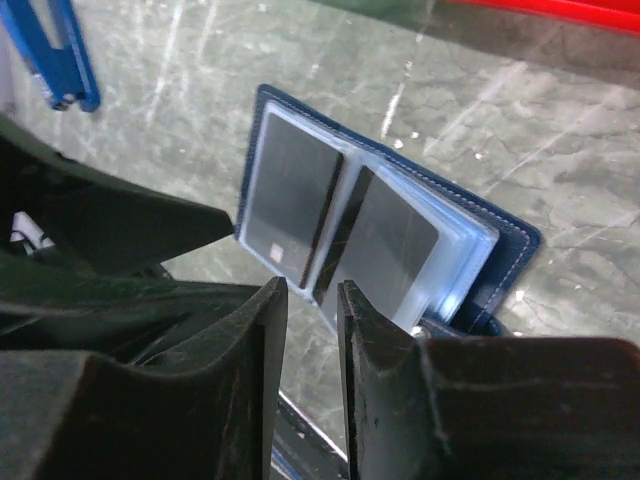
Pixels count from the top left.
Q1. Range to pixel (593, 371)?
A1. Approximately 3.4 cm.

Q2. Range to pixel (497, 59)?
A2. Approximately 14.2 cm.

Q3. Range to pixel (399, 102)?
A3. Approximately 17.0 cm.

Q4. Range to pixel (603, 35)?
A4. Approximately 12.2 cm.

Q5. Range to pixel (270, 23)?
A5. Approximately 20.3 cm.

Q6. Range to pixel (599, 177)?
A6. Approximately 13.2 cm.

